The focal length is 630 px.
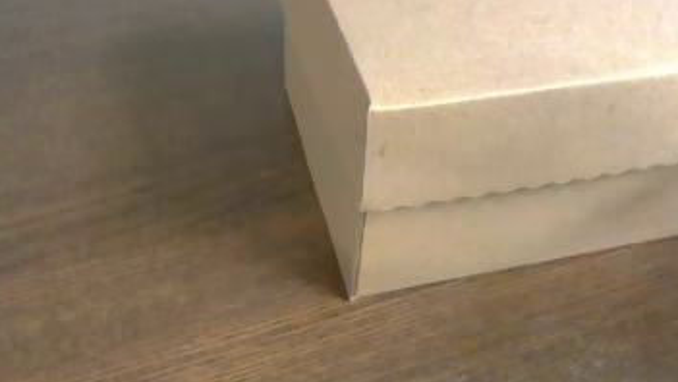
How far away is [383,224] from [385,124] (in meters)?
0.049

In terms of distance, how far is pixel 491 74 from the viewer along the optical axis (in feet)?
0.586

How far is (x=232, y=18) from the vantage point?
0.366 metres

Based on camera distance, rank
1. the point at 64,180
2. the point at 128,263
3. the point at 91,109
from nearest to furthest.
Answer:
the point at 128,263
the point at 64,180
the point at 91,109

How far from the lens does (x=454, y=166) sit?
0.193 m

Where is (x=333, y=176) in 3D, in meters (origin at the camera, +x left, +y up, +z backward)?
(0.002, 0.005, -0.237)

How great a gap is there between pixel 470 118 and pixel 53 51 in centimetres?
25.7

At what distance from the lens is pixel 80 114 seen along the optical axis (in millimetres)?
308

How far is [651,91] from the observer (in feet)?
0.620

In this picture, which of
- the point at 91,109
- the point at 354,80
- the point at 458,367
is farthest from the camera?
the point at 91,109

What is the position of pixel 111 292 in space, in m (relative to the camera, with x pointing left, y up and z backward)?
(0.090, -0.040, -0.242)

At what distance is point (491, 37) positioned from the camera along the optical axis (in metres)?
0.190

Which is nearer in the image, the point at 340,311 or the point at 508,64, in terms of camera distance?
the point at 508,64

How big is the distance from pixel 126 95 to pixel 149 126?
1.08 inches

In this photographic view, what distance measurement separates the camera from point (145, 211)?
27.0 cm

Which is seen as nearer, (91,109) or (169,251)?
(169,251)

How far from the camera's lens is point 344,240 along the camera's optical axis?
238 mm

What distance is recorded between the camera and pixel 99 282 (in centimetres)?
24.5

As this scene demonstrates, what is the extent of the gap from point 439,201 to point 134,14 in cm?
24.2

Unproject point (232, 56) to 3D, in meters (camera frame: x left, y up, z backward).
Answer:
(0.058, 0.073, -0.343)

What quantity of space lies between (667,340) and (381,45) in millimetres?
162

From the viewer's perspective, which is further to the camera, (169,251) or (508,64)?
(169,251)

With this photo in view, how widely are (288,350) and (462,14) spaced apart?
0.131 metres
